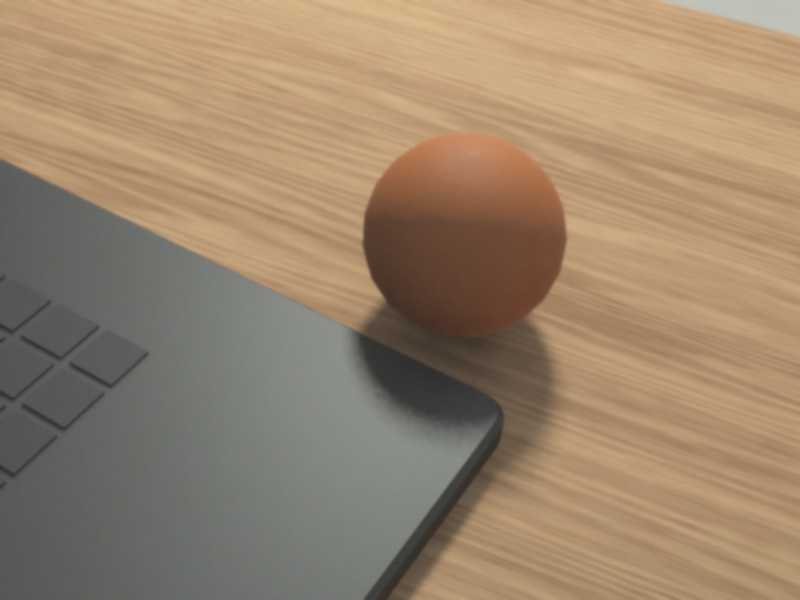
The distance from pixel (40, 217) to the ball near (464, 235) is 14.7 cm.
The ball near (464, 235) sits 33.4 cm from the camera.
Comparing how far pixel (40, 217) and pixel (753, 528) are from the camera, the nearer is pixel (753, 528).
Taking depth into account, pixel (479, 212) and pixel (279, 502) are 9.7 cm apart.
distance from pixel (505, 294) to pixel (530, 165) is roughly 4.0 cm
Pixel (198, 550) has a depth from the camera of 30.1 cm.
